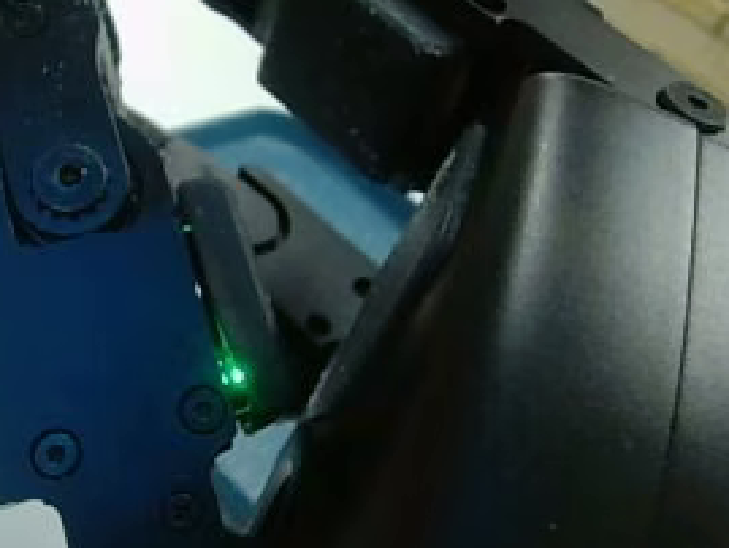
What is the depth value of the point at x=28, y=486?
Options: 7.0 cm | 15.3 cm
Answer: 7.0 cm
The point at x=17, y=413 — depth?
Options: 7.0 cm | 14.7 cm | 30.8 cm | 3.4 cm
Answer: 7.0 cm
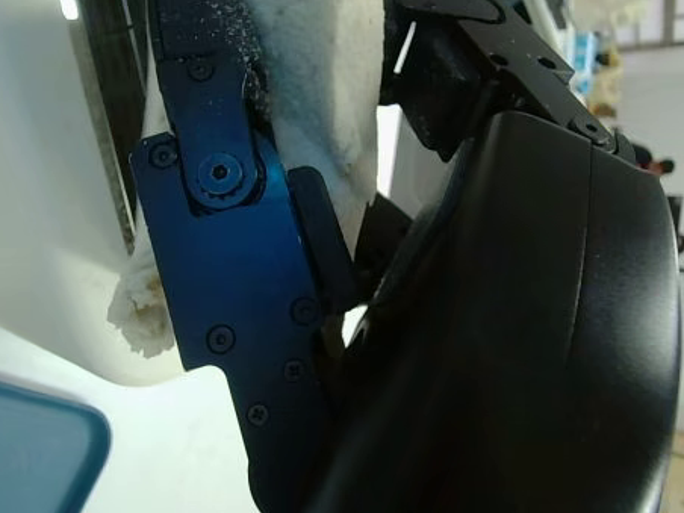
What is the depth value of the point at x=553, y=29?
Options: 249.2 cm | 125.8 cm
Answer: 125.8 cm
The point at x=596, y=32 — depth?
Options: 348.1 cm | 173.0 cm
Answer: 173.0 cm
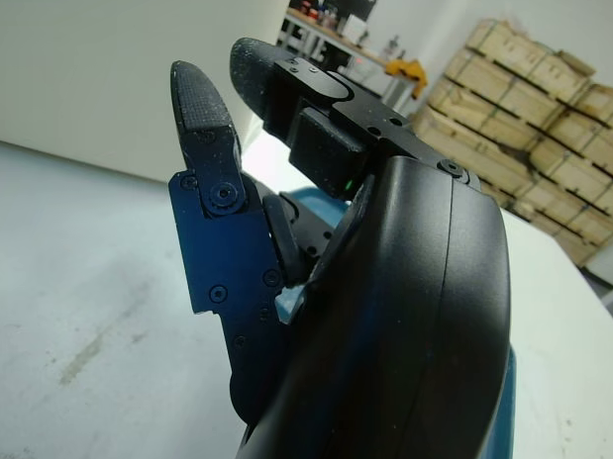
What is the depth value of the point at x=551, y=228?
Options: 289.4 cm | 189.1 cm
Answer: 289.4 cm
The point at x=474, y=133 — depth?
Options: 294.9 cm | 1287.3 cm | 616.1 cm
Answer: 294.9 cm
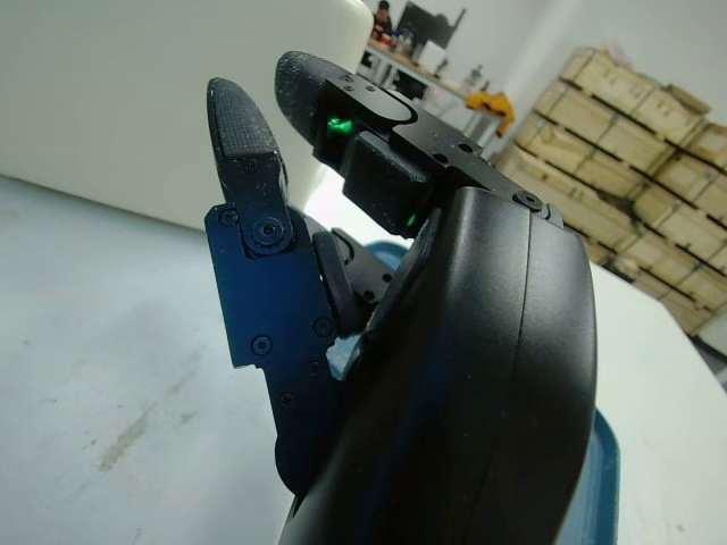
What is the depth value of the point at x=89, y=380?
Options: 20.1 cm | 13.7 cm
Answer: 13.7 cm
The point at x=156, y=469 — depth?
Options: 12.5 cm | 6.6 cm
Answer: 12.5 cm
